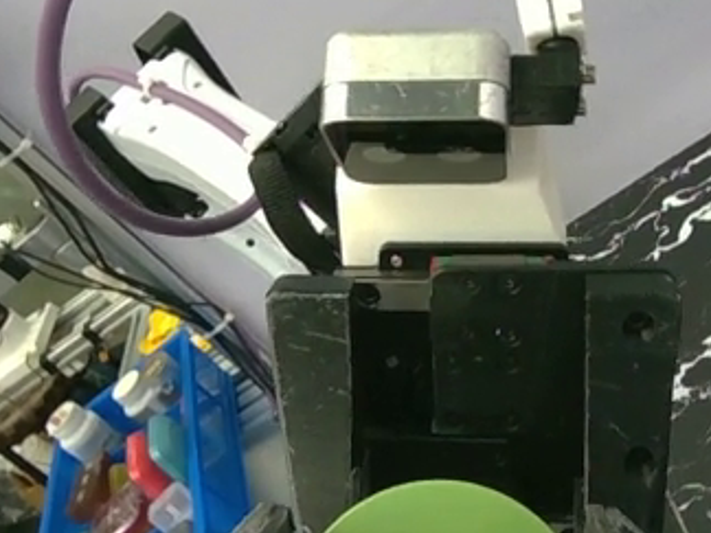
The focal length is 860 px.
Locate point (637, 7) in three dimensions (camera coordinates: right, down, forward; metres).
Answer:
(0.267, -0.246, 0.777)

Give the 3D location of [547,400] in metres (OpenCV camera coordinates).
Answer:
(0.044, 0.030, 0.194)

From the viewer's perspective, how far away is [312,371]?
0.676ft

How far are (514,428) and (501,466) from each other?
0.033 feet

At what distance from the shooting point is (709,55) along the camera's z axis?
0.79m

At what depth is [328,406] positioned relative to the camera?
20.5 centimetres

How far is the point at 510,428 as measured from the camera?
19.8 centimetres

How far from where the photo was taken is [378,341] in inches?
8.28

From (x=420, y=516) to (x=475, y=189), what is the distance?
121 millimetres

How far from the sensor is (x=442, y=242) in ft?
0.72

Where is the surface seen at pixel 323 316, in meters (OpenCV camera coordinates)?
(-0.007, 0.012, 0.205)

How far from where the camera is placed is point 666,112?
2.570ft

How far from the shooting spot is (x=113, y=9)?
655mm

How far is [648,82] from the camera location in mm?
785
